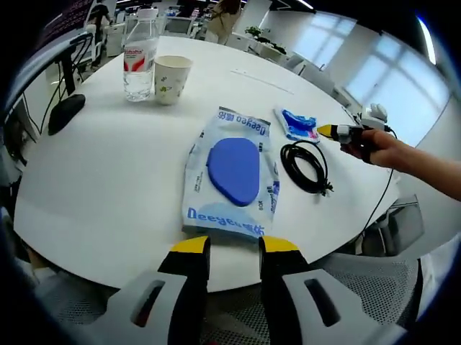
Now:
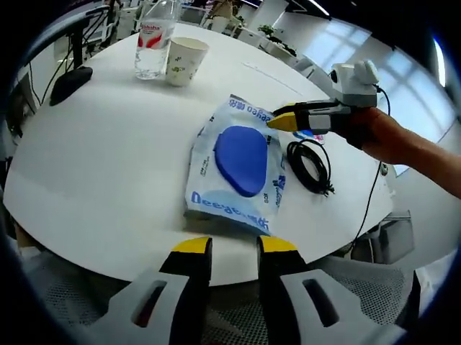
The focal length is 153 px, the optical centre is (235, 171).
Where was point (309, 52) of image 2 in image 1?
[298, 48]
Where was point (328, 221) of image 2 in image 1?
[328, 220]
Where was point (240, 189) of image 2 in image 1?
[235, 199]
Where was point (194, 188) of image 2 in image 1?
[190, 204]
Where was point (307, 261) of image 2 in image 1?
[309, 261]
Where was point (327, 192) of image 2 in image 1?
[324, 191]
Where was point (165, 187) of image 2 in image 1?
[164, 205]
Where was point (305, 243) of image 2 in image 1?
[304, 244]
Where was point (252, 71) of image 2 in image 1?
[241, 77]
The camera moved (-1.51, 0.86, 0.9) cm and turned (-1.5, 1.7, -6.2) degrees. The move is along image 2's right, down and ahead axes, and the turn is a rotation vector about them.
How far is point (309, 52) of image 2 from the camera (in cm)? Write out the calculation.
In image 1: (298, 48)
Lens distortion: too large to triangulate
Depth: about 267.6 cm
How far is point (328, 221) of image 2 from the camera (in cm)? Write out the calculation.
In image 1: (328, 220)
Lens distortion: too large to triangulate
Depth: about 22.3 cm
